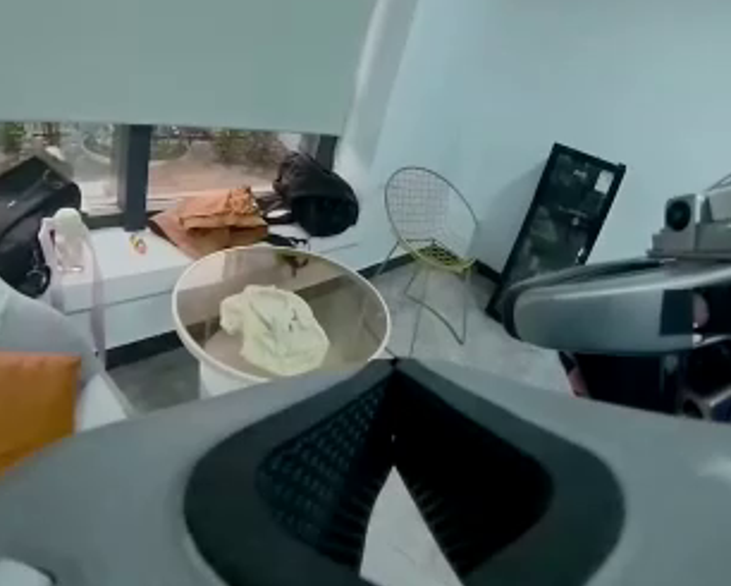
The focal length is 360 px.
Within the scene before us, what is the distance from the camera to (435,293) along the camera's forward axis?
216.7 centimetres

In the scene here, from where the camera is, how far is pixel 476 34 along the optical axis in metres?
1.621

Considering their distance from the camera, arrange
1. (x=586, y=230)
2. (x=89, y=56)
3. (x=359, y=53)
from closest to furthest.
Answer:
(x=89, y=56) < (x=359, y=53) < (x=586, y=230)

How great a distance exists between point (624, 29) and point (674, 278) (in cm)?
240.5

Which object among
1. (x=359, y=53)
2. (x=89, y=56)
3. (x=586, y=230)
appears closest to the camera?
(x=89, y=56)

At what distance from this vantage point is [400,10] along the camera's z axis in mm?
1249

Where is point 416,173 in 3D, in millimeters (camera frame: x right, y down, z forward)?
(282, -653, 1898)

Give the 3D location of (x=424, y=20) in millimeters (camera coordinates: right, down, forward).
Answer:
(249, -1199, 1281)

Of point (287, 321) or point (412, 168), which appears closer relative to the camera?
point (287, 321)

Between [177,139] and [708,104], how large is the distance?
2.795m

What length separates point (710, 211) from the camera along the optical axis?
0.490 ft

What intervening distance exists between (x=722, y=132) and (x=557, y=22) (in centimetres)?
121.6

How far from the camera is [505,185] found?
2.208m

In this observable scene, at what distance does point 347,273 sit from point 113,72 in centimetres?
98.4

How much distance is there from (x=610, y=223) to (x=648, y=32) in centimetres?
120.3

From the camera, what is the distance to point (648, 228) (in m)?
1.759

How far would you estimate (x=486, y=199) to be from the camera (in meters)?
2.318

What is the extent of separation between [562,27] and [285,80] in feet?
5.869

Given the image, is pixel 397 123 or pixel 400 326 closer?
pixel 397 123

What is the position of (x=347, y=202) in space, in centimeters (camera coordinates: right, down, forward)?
(-8.1, -38.2, 150.7)

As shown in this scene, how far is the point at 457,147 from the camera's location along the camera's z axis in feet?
6.923

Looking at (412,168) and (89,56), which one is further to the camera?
(412,168)

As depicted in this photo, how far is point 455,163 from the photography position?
86.33 inches
